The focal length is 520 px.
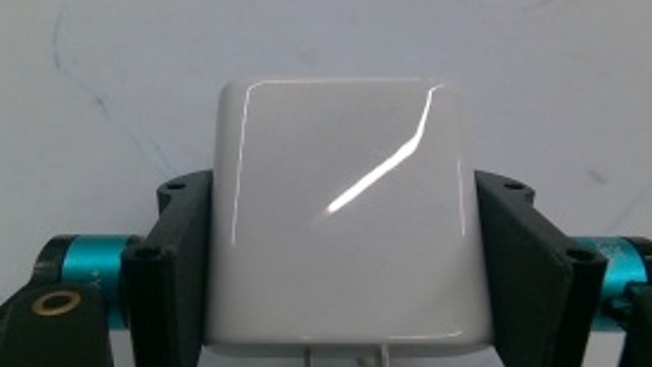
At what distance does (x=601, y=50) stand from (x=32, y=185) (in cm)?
17.5

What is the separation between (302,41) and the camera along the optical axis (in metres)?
0.163

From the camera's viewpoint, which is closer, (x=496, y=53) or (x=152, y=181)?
(x=152, y=181)

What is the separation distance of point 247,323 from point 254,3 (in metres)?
0.117

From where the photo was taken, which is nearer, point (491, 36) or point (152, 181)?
point (152, 181)

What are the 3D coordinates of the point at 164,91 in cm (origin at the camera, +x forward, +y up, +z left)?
(15.2, 2.7, 4.8)

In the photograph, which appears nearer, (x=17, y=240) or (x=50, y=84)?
(x=17, y=240)

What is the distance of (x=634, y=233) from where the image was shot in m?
0.142

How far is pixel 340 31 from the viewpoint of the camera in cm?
16.5

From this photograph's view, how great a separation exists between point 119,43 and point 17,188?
0.177 feet

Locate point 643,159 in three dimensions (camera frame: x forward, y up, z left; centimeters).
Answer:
(15.2, 0.7, -9.0)

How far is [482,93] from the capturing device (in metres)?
0.158

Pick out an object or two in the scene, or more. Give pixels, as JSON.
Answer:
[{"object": "glossy white plug adapter", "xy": [342, 233]}]

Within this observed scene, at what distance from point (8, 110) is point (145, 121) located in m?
0.041

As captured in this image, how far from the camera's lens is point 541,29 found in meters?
0.170

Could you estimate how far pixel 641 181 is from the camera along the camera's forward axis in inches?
5.86

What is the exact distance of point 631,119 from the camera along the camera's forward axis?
0.158 m

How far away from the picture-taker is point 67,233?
0.131 metres
